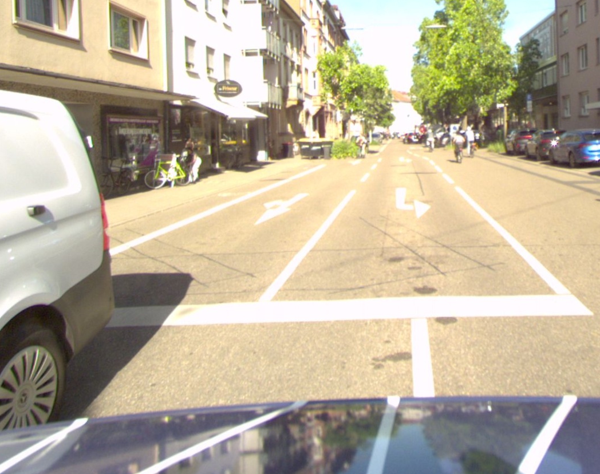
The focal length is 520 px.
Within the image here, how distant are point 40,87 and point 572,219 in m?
11.6

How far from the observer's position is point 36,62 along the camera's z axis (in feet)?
41.5

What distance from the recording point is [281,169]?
1043 inches

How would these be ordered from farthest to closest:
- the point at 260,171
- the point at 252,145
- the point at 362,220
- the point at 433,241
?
the point at 252,145 > the point at 260,171 > the point at 362,220 > the point at 433,241

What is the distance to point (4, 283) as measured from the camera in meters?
2.86

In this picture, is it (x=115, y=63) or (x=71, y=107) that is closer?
(x=71, y=107)

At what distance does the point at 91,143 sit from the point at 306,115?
3065 centimetres

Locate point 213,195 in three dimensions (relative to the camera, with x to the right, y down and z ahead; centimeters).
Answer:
(-243, -134, 1650)

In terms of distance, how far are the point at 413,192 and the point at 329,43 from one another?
1879 inches

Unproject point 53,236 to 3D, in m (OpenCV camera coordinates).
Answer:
(-1.32, -0.04, 3.24)

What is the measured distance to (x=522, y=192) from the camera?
12.6 m

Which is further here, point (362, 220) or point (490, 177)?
point (490, 177)

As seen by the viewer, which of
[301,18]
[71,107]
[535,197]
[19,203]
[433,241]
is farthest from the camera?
[301,18]

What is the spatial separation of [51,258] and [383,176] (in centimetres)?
1664

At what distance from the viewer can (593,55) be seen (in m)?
25.3

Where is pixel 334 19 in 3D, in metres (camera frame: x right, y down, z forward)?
(4.22, -26.34, 60.31)

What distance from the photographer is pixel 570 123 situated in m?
30.3

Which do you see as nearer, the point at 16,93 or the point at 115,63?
the point at 16,93

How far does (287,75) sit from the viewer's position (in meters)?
38.0

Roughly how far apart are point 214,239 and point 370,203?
4217 millimetres

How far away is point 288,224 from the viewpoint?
33.6ft

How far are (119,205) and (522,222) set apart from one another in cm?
1034

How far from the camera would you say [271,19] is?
92.6ft
